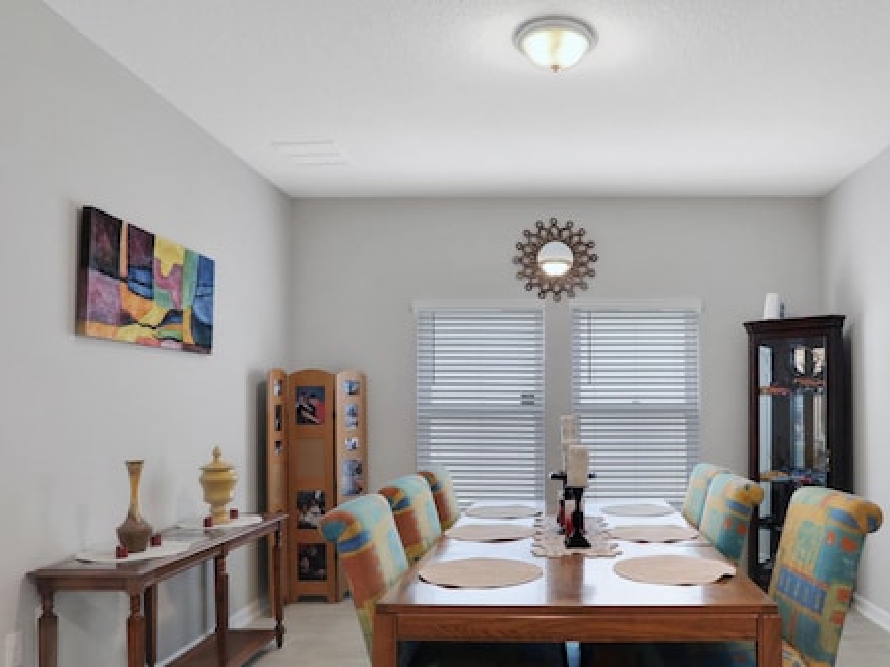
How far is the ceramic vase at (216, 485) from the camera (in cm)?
339.3
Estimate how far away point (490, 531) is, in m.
2.88
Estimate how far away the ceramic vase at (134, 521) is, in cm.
263.5
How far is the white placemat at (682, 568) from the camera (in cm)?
218.9
